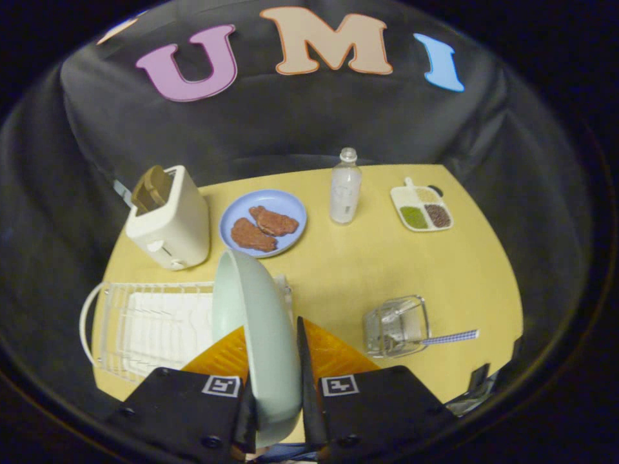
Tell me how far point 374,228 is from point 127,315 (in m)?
0.621

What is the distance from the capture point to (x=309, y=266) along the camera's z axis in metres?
0.409

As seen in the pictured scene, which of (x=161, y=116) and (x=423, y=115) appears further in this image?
(x=423, y=115)

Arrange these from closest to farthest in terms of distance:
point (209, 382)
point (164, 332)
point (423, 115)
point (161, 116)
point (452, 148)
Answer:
point (209, 382) → point (164, 332) → point (161, 116) → point (423, 115) → point (452, 148)

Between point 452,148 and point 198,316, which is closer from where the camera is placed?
point 198,316

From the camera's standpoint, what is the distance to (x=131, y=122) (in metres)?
0.407

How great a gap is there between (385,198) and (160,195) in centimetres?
53.3

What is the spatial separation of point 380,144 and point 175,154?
0.714 metres

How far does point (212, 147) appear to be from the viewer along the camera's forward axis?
0.606 meters

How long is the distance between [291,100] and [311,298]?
596 millimetres

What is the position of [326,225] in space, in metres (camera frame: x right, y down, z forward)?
(0.039, -0.018, 0.474)

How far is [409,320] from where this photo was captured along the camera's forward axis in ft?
0.999

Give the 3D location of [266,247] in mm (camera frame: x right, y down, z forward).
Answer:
(-86, 36, 417)

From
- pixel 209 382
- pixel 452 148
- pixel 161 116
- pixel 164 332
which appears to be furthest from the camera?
pixel 452 148

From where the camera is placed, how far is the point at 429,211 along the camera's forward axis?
0.476m

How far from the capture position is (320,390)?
0.059 metres

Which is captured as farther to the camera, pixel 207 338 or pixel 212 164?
pixel 212 164

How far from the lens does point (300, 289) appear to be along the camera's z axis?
379mm

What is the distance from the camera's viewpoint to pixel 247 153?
65.7 centimetres

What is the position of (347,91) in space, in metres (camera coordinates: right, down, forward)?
(0.127, -0.469, 0.478)

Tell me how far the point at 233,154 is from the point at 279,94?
0.956 feet

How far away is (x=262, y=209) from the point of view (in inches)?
19.39

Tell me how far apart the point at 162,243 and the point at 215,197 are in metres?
0.273
